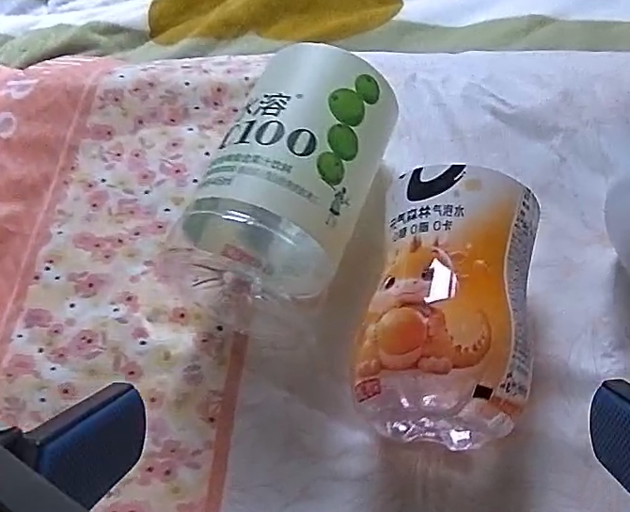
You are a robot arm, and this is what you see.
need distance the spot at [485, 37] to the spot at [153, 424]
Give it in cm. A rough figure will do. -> 46 centimetres.
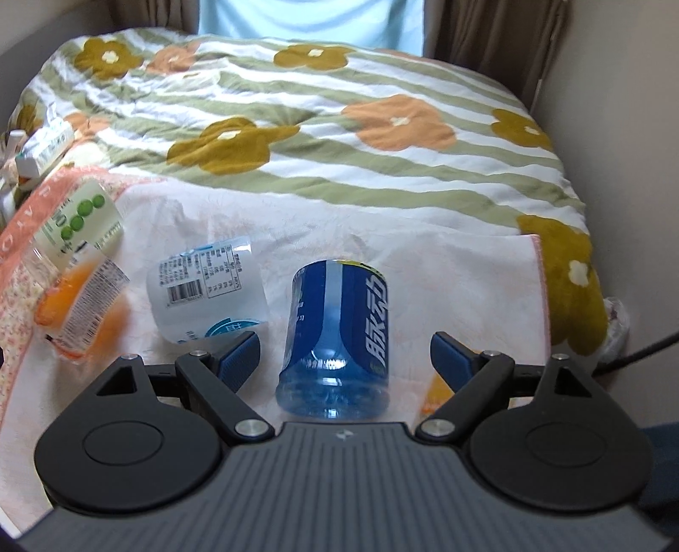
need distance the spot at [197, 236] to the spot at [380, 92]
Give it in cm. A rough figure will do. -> 74 centimetres.
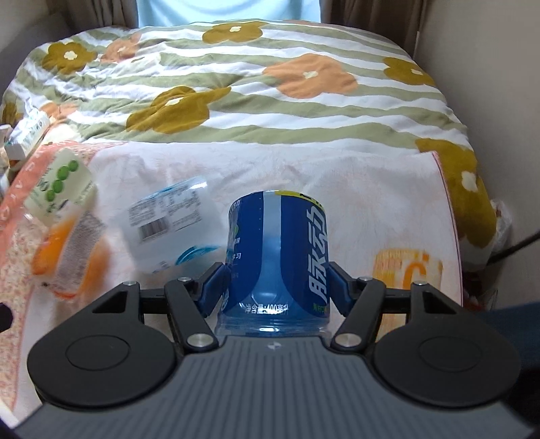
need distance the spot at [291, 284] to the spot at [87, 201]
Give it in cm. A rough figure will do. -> 25 centimetres.
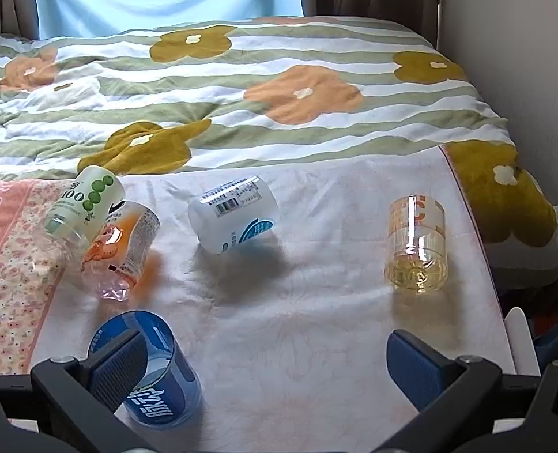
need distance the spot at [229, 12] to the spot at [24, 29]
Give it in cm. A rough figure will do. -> 90 centimetres.
